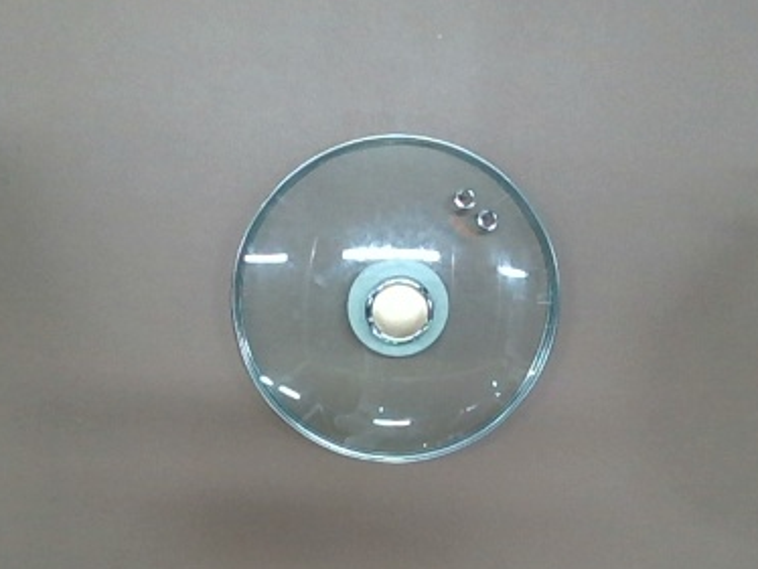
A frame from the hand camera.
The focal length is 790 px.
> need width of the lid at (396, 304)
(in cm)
23.8
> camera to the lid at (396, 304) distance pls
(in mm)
564
